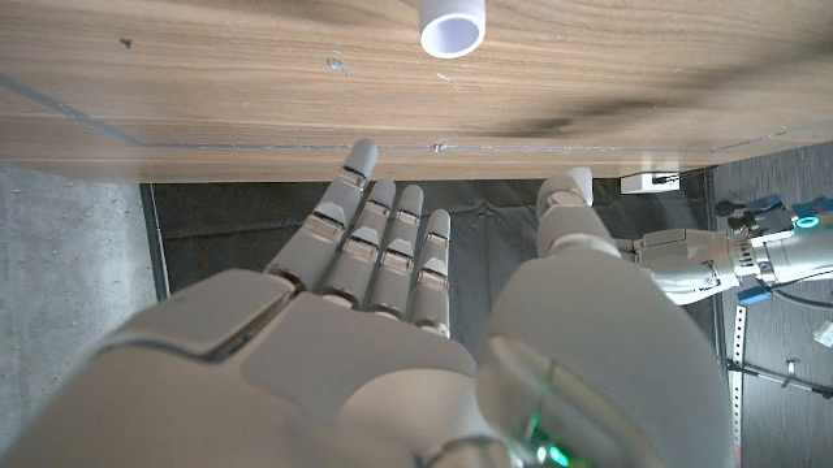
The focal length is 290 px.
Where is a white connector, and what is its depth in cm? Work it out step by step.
Pixel: (638, 183)
Opposite edges: (621, 183), (678, 183)
Apparent size = 678 − 621 = 57 px
True size ≈ 16.0 cm
Depth = focal length × true size ÷ apparent size = 290 × 16.0 ÷ 57 = 81.4 cm
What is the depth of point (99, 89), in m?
0.252
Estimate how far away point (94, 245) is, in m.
0.563
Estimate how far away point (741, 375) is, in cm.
157.5
